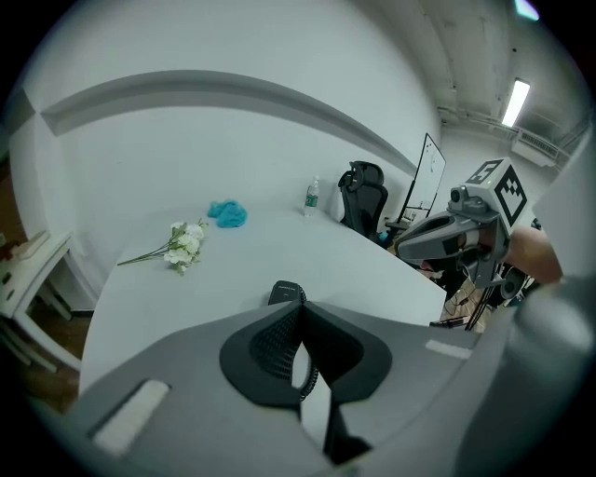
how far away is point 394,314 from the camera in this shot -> 292 mm
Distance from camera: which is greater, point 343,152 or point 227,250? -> point 343,152
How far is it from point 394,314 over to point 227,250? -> 509 mm
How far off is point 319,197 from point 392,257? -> 858 mm
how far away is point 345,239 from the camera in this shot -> 605 mm
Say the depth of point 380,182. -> 945 mm
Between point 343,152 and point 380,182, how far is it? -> 478 mm
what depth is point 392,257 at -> 531 mm
